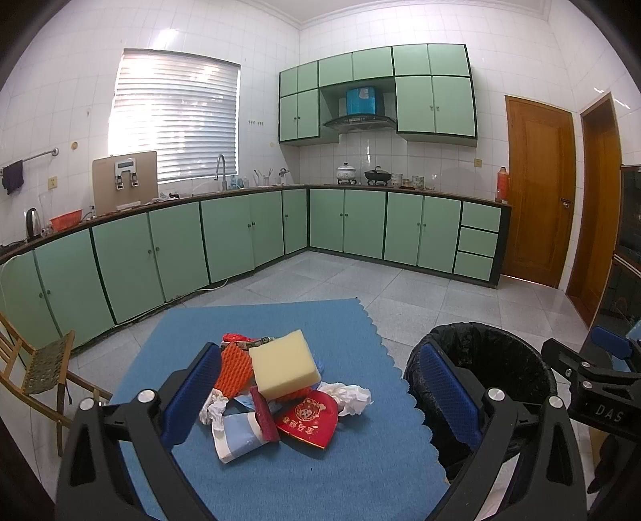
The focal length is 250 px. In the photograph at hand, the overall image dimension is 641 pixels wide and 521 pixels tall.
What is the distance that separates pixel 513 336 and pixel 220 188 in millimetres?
2504

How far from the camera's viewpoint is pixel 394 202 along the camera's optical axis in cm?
214.7

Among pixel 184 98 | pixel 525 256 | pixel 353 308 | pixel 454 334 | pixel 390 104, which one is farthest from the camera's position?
pixel 390 104

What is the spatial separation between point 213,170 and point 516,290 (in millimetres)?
3192

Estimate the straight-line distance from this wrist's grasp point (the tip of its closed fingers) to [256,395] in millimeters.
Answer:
232

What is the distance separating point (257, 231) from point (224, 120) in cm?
129.1

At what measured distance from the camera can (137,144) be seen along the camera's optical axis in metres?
1.41

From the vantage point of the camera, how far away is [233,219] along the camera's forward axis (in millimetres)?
1909

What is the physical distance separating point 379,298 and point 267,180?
1937mm

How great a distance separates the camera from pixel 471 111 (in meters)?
1.50

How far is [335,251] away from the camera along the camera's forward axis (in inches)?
106.15

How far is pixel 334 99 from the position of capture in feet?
8.10

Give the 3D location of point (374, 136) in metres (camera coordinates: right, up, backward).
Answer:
(0.632, 1.584, -2.489)

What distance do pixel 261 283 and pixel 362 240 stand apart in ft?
3.64

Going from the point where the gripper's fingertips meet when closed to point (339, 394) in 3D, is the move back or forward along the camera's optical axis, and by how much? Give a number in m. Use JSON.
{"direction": "forward", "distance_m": 0.201}

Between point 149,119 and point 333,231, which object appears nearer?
point 149,119

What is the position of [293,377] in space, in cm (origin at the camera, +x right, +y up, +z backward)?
(-3.5, -14.1, -30.5)

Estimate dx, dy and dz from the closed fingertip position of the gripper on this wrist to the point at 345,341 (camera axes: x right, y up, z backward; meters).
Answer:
(0.056, -0.118, -0.392)

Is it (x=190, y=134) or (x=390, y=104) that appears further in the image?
(x=390, y=104)

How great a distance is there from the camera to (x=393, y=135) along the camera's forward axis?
2367 millimetres

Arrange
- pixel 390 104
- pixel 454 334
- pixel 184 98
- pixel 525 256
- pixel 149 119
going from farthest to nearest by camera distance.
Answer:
pixel 390 104 → pixel 525 256 → pixel 184 98 → pixel 149 119 → pixel 454 334

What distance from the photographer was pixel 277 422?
30.2cm

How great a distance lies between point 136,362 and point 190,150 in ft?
7.05

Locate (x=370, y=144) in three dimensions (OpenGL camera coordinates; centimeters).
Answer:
(58.9, 149.4, -255.0)

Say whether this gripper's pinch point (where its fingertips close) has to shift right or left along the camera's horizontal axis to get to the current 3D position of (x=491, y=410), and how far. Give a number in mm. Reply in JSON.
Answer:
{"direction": "right", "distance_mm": 56}

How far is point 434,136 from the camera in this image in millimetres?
1873

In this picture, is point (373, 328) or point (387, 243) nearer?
point (373, 328)
